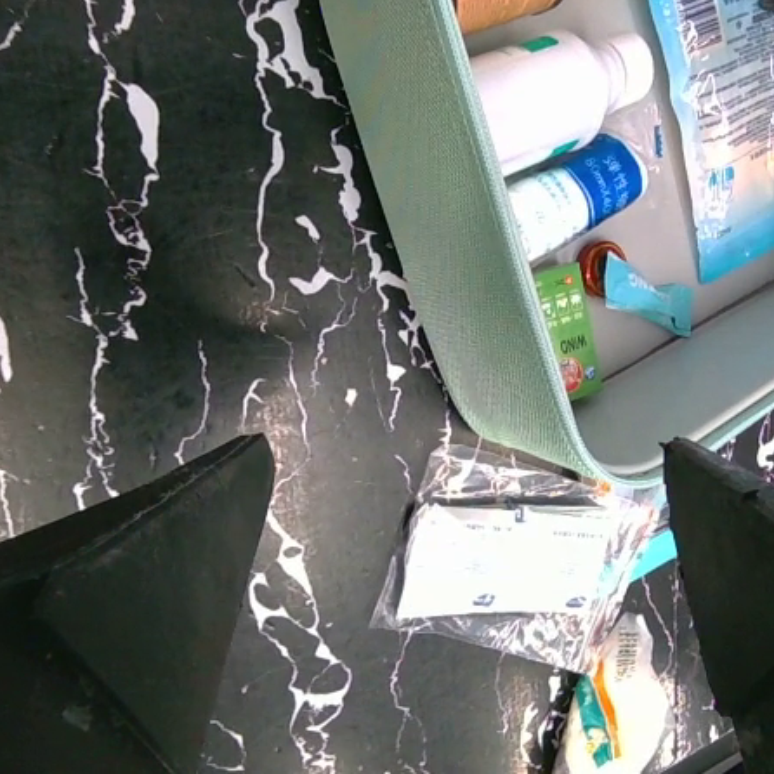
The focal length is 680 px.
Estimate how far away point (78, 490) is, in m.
0.23
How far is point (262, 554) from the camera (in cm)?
26.3
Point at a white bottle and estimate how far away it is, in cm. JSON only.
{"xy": [547, 89], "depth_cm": 24.2}
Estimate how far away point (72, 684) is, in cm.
7.7
